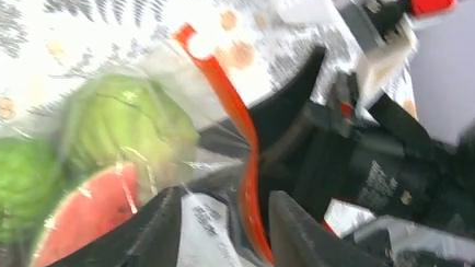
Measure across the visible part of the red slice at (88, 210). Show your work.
Real size ≈ 6.7 cm
Edge pixels: (36, 244), (137, 180)
Size in pixels = √((137 - 36)² + (244 - 180)²) = 120 px
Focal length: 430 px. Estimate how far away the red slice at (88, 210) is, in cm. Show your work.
Depth = focal length · real size / size in pixels = 430 · 6.7 / 120 = 24.0 cm
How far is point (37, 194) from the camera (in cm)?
27.2
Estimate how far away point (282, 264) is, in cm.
11.3
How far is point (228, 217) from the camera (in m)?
0.244
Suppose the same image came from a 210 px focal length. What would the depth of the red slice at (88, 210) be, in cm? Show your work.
Depth = focal length · real size / size in pixels = 210 · 6.7 / 120 = 11.7 cm
